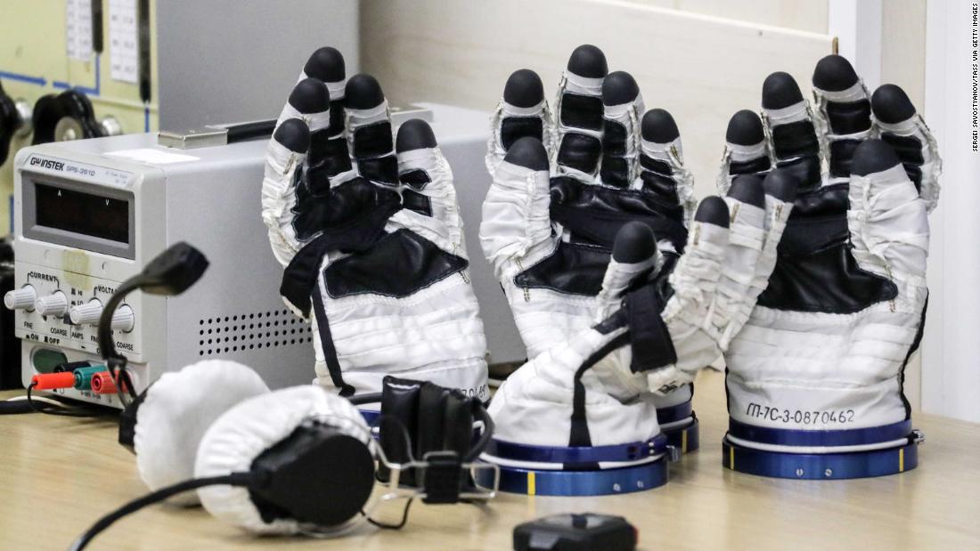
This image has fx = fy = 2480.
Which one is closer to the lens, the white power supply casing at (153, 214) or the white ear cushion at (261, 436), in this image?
The white ear cushion

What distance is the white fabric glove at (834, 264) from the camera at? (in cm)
Approx. 156 centimetres

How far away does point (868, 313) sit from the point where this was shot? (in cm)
Approx. 154 centimetres

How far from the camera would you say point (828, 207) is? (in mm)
Approx. 1561 millimetres

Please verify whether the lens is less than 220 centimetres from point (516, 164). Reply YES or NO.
YES

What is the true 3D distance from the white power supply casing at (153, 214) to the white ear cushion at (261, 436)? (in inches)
Approx. 12 inches

